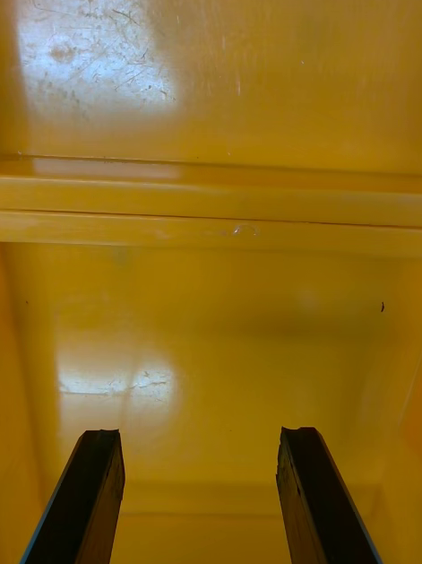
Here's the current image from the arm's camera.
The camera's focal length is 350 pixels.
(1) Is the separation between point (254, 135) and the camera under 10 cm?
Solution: No.
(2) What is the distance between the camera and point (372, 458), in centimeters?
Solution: About 30.5 cm.
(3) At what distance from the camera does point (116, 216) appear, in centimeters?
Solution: About 15.8 cm.
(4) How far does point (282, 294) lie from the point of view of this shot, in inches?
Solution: About 9.6 in.
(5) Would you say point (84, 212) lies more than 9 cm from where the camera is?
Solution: Yes.
